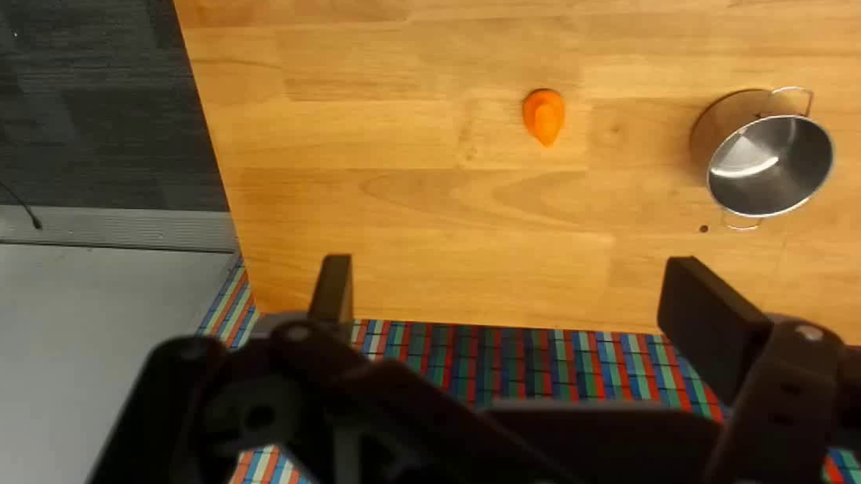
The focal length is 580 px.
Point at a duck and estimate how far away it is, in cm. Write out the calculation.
Pixel: (543, 117)
Edge pixels: (542, 88), (542, 145)
Apparent size = 145 - 88 = 57 px
Real size: about 5.3 cm
Depth = focal length * real size / apparent size = 580 * 5.3 / 57 = 53.9 cm
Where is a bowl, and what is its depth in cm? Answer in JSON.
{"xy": [769, 166], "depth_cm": 53.8}
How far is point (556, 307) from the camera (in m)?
0.69
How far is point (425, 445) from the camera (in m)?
0.08
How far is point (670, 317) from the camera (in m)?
0.16
